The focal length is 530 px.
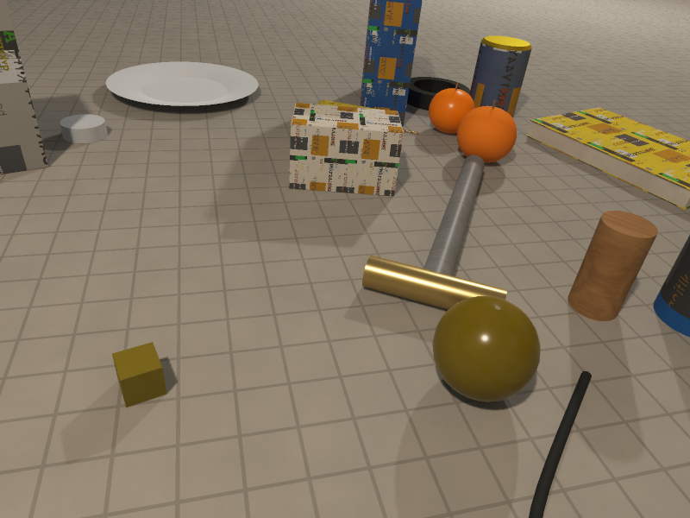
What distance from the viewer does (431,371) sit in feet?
1.189

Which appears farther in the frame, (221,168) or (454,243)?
(221,168)

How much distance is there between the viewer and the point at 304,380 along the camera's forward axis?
34.6cm

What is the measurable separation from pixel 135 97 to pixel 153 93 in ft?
0.156

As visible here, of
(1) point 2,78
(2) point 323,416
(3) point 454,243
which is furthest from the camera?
(1) point 2,78

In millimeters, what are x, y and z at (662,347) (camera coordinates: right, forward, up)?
(244, 403, -68)

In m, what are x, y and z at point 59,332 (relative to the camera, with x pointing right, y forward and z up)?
(-0.197, 0.363, -0.051)

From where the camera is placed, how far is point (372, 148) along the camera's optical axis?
1.775 ft

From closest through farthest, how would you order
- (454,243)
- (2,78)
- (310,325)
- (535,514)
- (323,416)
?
(535,514)
(323,416)
(310,325)
(454,243)
(2,78)

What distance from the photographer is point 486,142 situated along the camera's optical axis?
630 mm

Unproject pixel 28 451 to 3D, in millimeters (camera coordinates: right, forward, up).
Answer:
(-174, 288, -105)

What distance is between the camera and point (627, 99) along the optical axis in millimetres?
971

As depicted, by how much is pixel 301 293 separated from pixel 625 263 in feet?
0.812

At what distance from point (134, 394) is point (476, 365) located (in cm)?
20.4

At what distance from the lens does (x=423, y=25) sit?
1406 millimetres

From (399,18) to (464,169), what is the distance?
23.4 centimetres

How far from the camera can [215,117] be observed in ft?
2.370

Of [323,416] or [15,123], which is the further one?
[15,123]

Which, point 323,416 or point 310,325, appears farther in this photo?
point 310,325

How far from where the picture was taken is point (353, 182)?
563 mm

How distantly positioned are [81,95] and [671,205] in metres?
0.790

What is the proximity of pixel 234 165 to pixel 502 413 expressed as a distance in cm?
40.8

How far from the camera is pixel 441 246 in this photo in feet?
1.475
